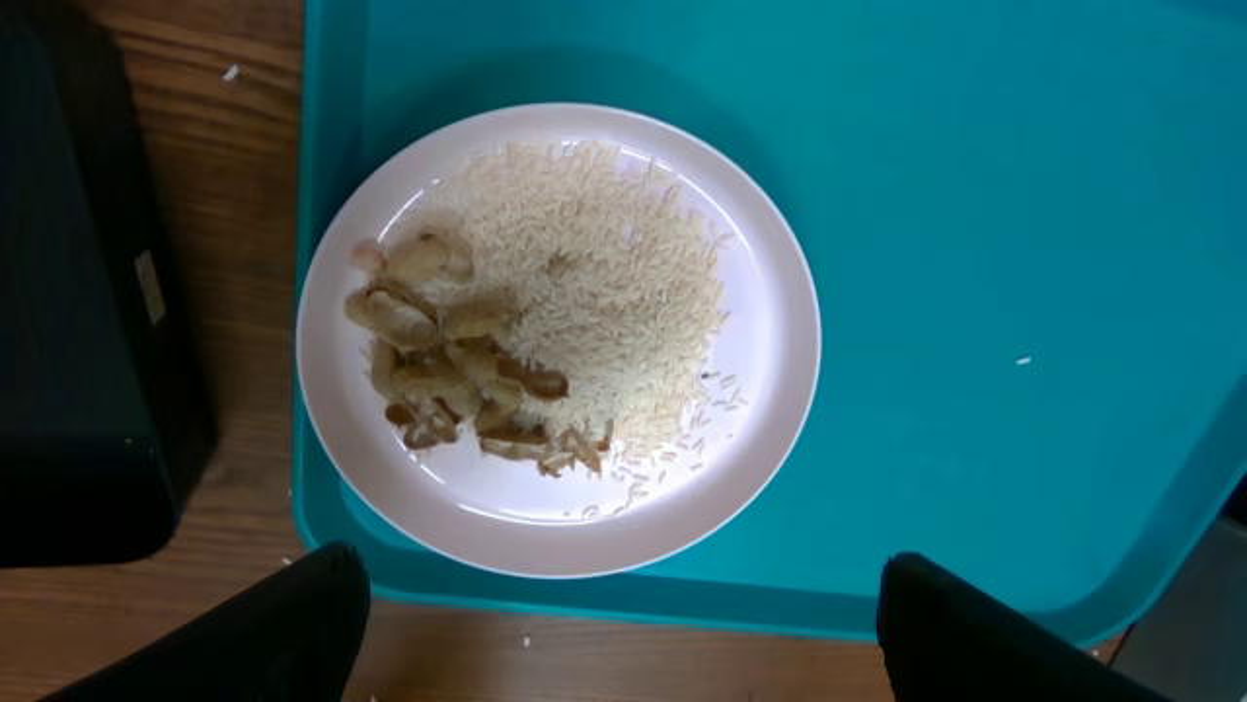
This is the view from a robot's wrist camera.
To fit around the round white plate at pixel 581,525, the fingers should spread 184 millimeters.
